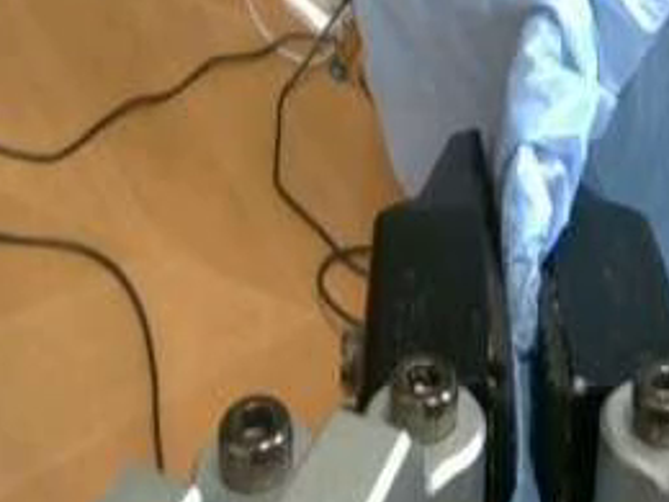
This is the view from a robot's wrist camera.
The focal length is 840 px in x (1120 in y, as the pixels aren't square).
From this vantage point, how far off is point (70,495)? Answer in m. about 0.842 m
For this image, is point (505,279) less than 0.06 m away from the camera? no
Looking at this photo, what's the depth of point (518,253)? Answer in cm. about 9.8 cm
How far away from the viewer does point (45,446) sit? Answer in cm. about 86.2 cm
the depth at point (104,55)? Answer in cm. about 115.9 cm
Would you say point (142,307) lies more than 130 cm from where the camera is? no
